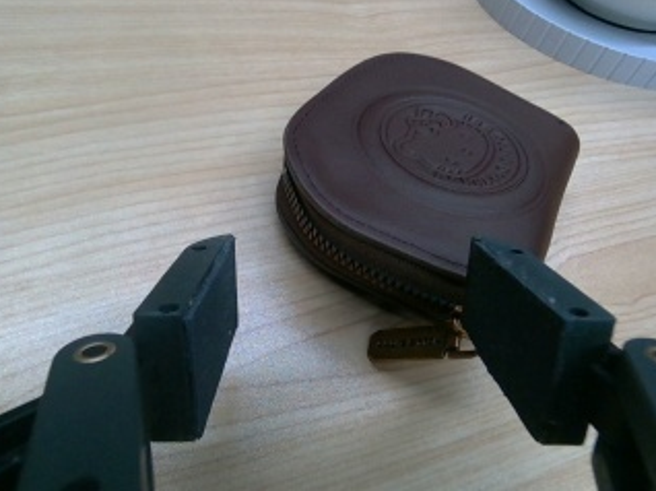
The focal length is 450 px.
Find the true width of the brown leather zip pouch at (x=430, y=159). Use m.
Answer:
Around 0.085 metres across.
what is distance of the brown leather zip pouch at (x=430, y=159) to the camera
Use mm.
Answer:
Close to 138 millimetres.
